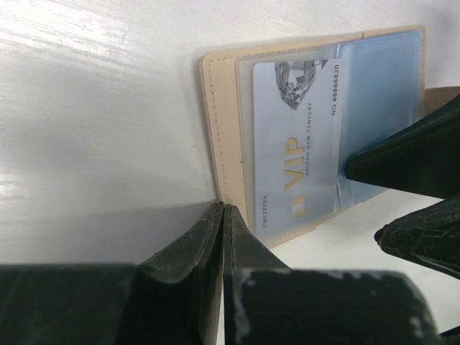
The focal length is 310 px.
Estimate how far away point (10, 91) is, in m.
0.103
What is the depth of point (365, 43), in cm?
17.1
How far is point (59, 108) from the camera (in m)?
0.111
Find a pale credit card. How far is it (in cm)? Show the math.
Position in the image: (297, 86)
Endpoints: (298, 61), (300, 227)
Size in pixels = sqrt((300 - 298)^2 + (227 - 61)^2) = 166 px
Actual size ≈ 9.0 cm
Depth = focal length * actual size / size in pixels = 310 * 9.0 / 166 = 16.8 cm
